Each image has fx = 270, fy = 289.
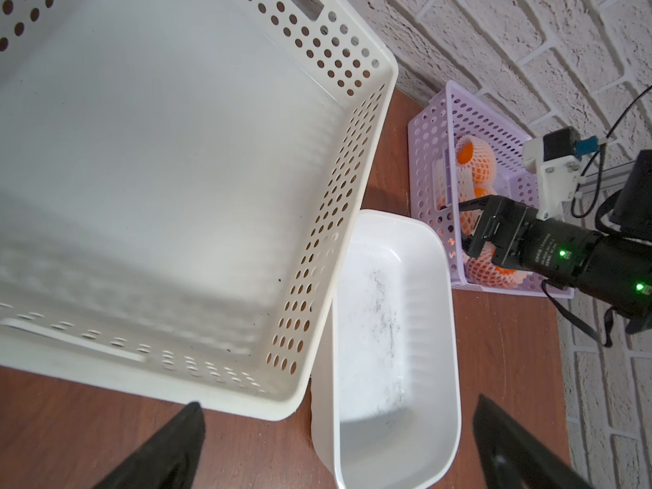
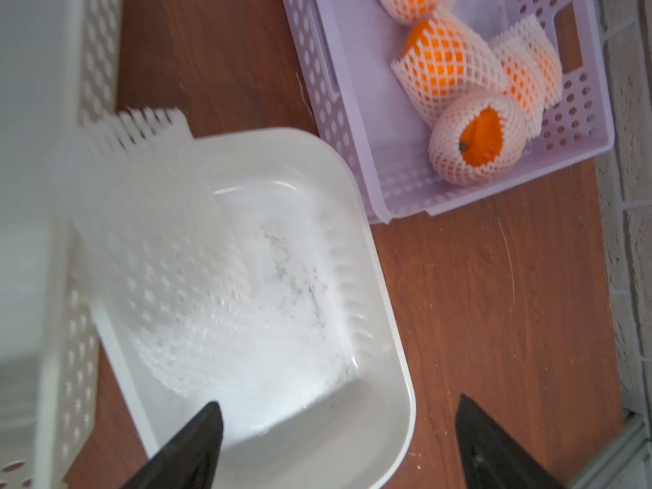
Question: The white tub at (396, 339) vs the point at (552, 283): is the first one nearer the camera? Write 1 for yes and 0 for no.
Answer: 1

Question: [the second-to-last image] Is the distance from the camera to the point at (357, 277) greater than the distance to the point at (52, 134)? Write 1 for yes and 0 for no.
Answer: 1

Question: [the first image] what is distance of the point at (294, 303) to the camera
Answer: 24.5 centimetres

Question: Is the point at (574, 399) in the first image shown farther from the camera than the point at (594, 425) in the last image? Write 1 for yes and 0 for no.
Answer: 1

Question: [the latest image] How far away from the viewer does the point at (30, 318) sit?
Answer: 18.4 centimetres

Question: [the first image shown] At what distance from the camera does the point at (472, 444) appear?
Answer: 37.8 centimetres

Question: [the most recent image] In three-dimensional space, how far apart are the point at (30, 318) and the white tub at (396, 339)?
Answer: 24.3 centimetres

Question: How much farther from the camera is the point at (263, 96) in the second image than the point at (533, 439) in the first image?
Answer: 17.3 centimetres

